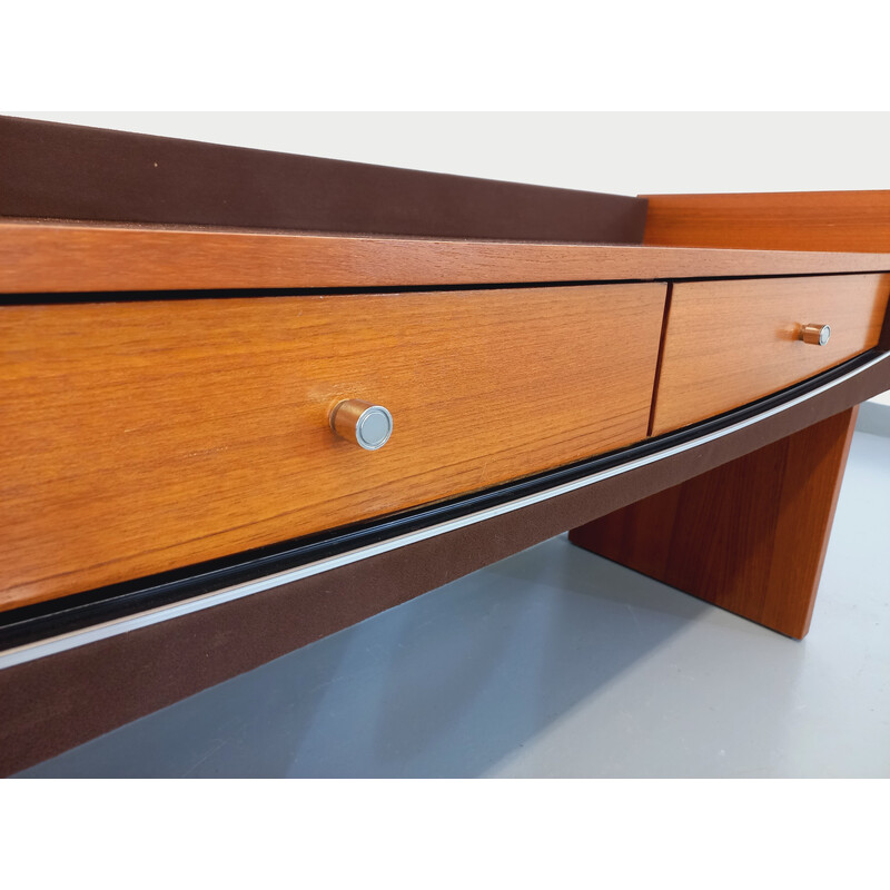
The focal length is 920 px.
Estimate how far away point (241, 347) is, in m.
0.32
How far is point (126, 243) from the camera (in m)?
0.30
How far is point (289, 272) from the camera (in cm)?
32.1
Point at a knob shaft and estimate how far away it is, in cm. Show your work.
Location: (362, 423)
Edges: (330, 412), (392, 434)
Size in pixels = sqrt((392 - 330)**2 + (434 - 412)**2) = 66 px
Real size ~ 2.4 cm
Depth = focal length * real size / size in pixels = 920 * 2.4 / 66 = 33.5 cm
